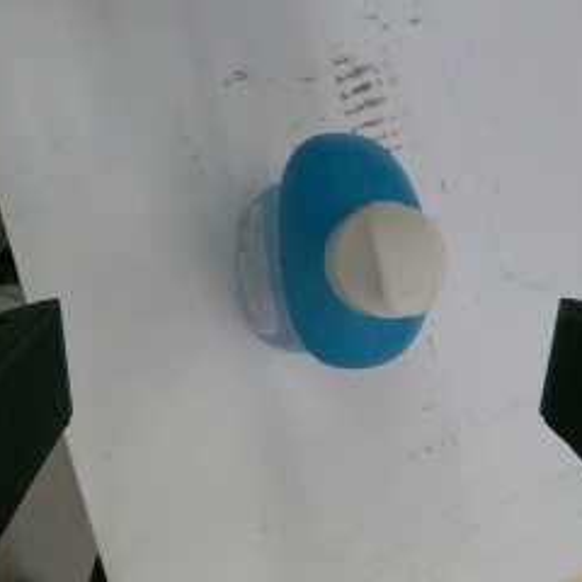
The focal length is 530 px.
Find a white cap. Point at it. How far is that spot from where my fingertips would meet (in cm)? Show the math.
Where the fingertips would meet: pixel (297, 321), depth ≈ 11.2 cm
White cap: pixel (384, 250), depth ≈ 13.9 cm
Ahead = object depth − fingertip depth = 13.9 − 11.2 = 2.7 cm
Right of the fingertips ≈ 2.5 cm
Down from the fingertips ≈ -1.7 cm
Straight-line distance = √(ahead² + right² + down²) = √(2.7² + 2.5² + (-1.7)²) = 4.1 cm
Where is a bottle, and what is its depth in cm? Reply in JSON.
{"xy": [340, 258], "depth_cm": 14.6}
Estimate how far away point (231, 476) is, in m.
0.33
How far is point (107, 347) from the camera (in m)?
0.32
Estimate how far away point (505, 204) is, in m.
0.36
